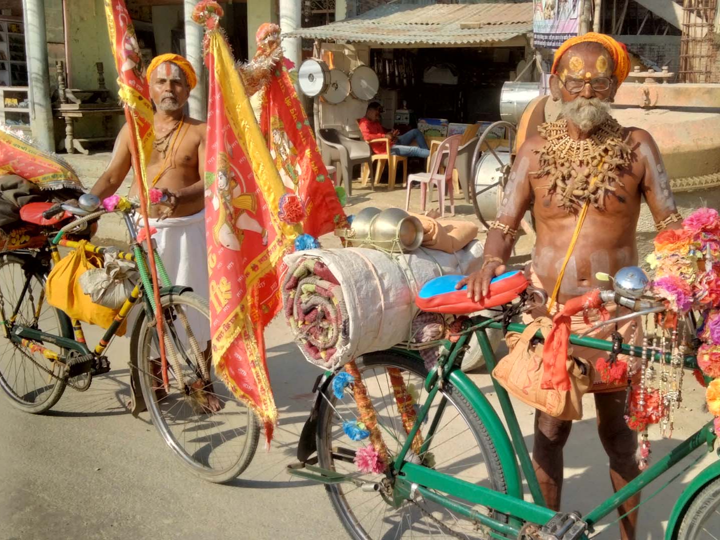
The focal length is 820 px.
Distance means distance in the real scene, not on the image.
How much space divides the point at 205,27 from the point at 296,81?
312 inches

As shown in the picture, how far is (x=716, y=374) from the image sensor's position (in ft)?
6.41

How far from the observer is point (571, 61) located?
2.52 m

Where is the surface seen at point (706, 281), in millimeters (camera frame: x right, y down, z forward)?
(855, 28, 1949)

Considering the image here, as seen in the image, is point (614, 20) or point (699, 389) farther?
point (614, 20)

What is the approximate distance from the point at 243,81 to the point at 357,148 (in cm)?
773

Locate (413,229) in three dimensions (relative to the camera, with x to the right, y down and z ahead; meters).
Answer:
(0.19, -0.14, 2.83)

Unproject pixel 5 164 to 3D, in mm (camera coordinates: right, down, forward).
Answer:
(-1852, -553, 4480)

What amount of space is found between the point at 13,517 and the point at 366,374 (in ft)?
5.23

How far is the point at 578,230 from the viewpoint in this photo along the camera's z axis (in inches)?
101

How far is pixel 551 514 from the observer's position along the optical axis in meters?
2.43

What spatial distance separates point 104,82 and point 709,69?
1126 centimetres

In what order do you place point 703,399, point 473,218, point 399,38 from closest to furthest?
point 703,399
point 473,218
point 399,38

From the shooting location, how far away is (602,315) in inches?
89.8

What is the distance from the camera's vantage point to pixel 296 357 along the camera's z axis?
5327mm

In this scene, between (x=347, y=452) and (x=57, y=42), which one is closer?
(x=347, y=452)

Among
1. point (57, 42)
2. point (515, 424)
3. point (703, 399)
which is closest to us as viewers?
point (515, 424)

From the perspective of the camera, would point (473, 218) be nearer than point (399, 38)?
Yes

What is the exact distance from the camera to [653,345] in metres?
2.12

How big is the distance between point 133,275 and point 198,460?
2.99 ft

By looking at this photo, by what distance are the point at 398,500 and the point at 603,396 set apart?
2.69 feet

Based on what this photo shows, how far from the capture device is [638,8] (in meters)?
10.9

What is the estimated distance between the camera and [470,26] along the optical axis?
413 inches
